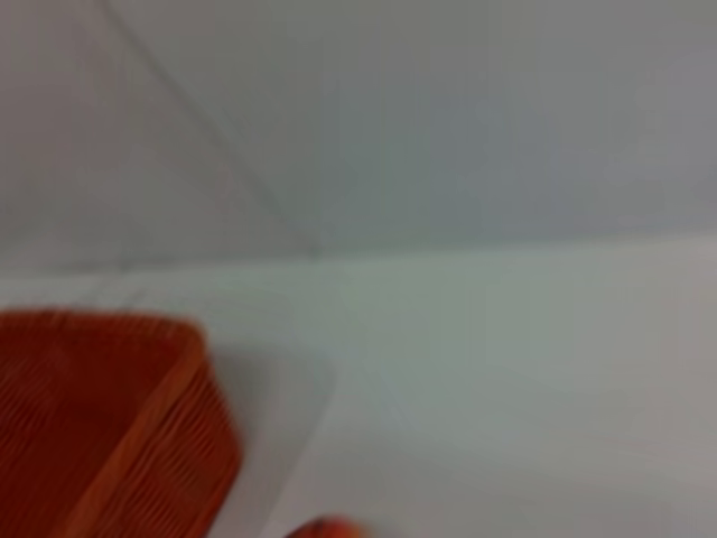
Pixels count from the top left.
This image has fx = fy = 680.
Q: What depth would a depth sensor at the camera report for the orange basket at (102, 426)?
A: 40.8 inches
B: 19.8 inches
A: B
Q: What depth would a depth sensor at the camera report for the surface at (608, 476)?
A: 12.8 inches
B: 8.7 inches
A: A
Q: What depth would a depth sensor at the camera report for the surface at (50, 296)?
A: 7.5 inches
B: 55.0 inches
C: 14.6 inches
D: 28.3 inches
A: D
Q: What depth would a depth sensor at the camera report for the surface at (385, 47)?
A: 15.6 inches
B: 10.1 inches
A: A
